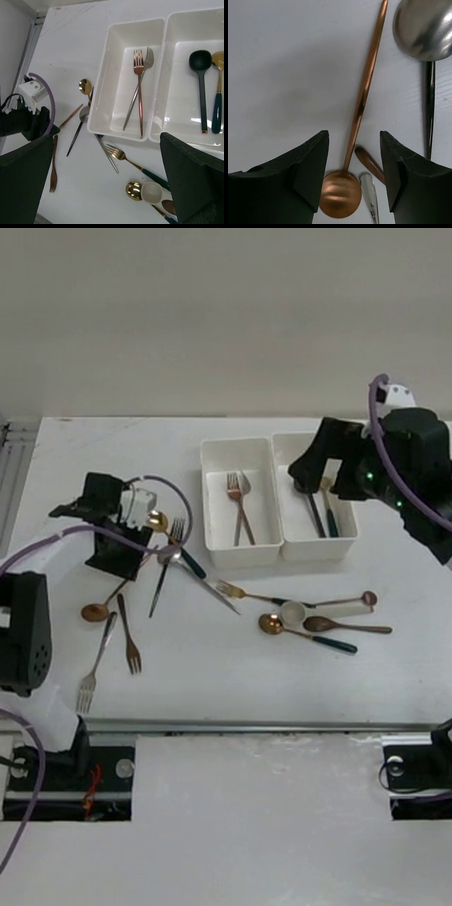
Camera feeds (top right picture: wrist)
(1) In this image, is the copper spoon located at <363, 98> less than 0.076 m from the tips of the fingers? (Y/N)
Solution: Y.
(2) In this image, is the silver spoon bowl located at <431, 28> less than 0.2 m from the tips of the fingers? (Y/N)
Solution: Y.
